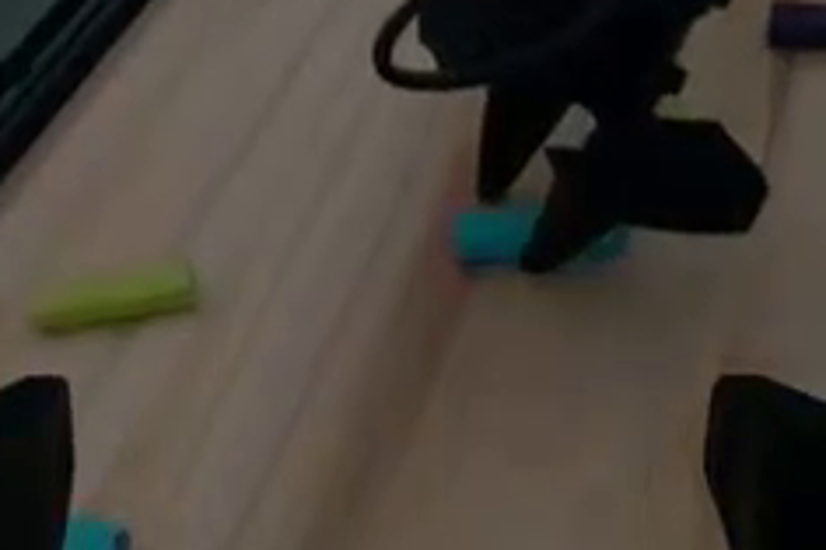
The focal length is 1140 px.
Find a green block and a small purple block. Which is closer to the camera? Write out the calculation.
Green block: pixel (131, 296), depth ≈ 53.5 cm
Small purple block: pixel (810, 29), depth ≈ 58.9 cm
Compare the depths: 53.5 < 58.9
Closer to the camera: green block
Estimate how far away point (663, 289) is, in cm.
49.4
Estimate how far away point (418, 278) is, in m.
0.527
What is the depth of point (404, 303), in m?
0.517
